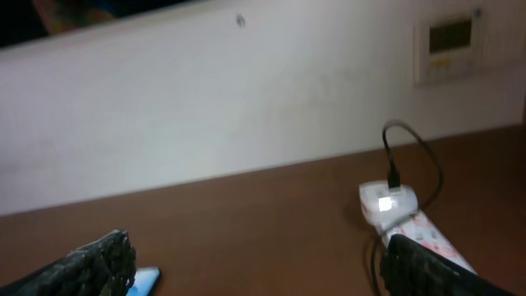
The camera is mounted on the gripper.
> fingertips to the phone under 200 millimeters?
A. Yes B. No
B
